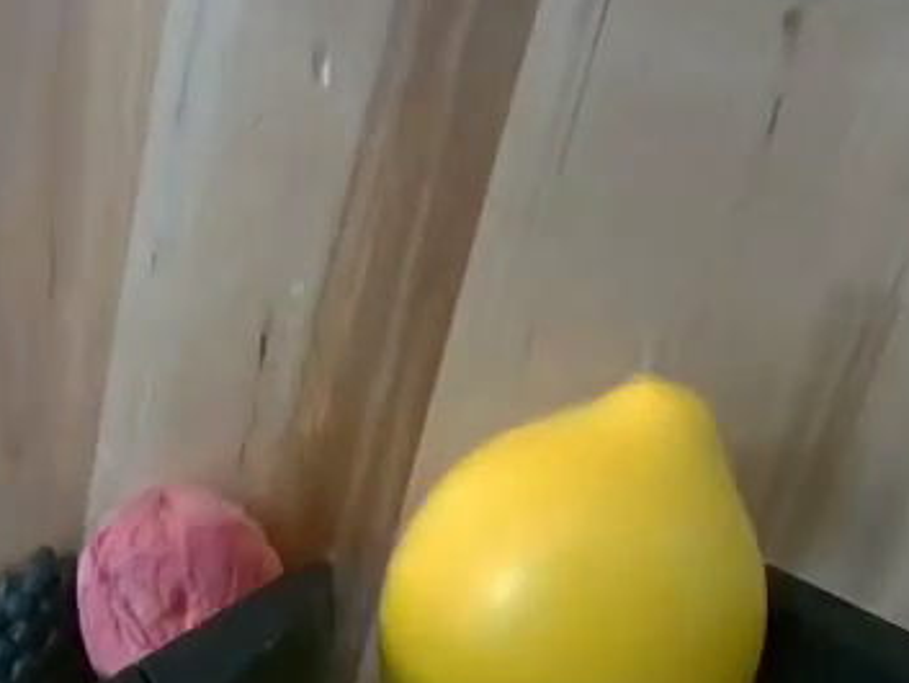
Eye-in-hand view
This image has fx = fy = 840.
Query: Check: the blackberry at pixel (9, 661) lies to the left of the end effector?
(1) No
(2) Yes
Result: (2) Yes
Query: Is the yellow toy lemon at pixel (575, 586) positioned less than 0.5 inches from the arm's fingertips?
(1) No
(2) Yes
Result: (1) No
